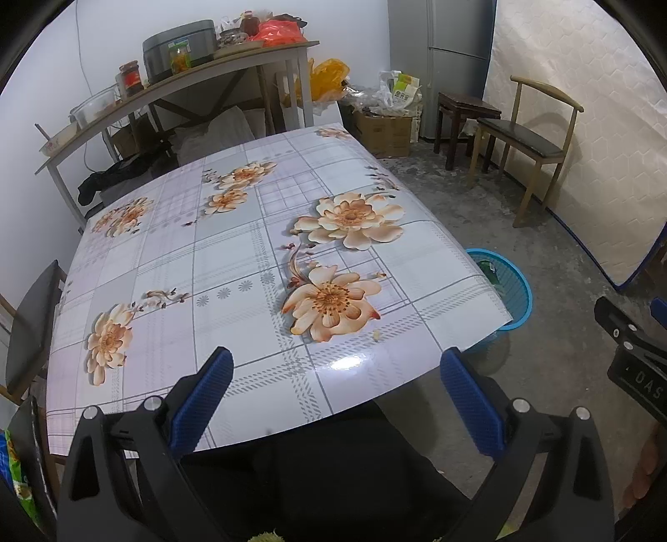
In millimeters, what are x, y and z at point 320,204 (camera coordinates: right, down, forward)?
(-17, -98, 319)

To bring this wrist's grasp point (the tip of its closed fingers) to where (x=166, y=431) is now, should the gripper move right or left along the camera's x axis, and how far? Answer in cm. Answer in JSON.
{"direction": "left", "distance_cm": 5.0}

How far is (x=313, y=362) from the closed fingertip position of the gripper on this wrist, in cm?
6.5

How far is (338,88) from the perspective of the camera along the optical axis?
4.401ft

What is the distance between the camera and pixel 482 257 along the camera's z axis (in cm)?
59.7

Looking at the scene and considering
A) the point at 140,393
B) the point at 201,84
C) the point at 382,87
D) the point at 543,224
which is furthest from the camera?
the point at 382,87

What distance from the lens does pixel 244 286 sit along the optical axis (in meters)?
0.24

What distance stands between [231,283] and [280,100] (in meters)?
1.71

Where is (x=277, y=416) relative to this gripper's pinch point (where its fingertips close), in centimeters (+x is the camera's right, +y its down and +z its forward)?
(-4.0, 6.3, 3.3)

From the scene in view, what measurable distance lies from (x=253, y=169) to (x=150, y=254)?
0.23m

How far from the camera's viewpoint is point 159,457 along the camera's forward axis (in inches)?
1.62

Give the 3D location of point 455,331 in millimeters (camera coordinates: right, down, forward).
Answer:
(102, 42, 194)

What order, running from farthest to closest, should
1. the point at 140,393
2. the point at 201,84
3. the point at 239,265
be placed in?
the point at 201,84 > the point at 239,265 > the point at 140,393

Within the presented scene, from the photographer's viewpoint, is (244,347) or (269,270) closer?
(244,347)

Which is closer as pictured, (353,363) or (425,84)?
(353,363)

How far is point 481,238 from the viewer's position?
0.91 metres

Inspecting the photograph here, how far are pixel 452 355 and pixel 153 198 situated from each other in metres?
0.56

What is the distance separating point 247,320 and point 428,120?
69.04 inches

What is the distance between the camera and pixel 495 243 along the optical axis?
2.910ft

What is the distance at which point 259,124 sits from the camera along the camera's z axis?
1123 mm

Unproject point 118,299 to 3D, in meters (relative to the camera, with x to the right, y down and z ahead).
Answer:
(-0.277, 0.023, 0.244)

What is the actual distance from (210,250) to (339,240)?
15.4cm

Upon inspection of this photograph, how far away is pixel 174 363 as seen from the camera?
0.19 m

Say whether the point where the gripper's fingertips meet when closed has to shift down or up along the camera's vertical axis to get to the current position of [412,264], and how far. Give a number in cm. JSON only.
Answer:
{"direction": "up", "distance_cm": 5.1}

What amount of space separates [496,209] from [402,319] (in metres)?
1.16

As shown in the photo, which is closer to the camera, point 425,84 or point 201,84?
point 201,84

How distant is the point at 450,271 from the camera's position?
0.23 metres
